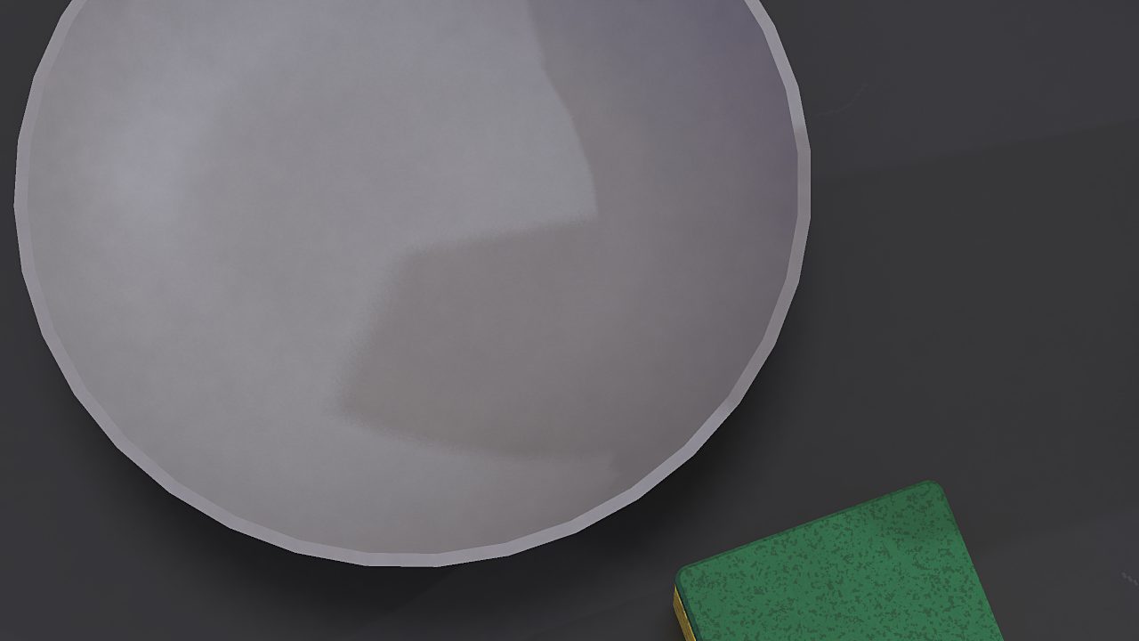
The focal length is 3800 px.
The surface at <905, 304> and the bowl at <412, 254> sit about 11.7 centimetres from each other.
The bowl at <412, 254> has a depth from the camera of 90.0 centimetres.
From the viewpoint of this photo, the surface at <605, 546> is 88.4 centimetres away.
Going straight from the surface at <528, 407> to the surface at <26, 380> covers 11.9 centimetres.
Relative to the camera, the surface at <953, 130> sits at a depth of 91.3 centimetres.
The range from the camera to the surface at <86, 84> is 88.7 centimetres.
